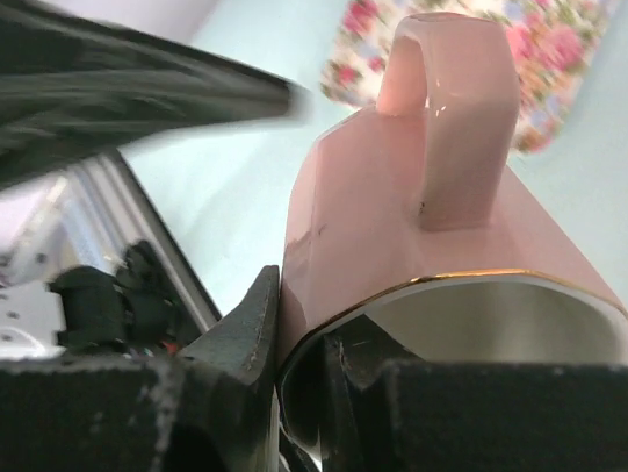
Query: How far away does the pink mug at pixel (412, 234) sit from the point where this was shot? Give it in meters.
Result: 0.09m
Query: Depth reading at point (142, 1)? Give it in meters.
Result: 0.55m
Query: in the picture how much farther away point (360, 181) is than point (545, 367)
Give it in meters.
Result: 0.08m
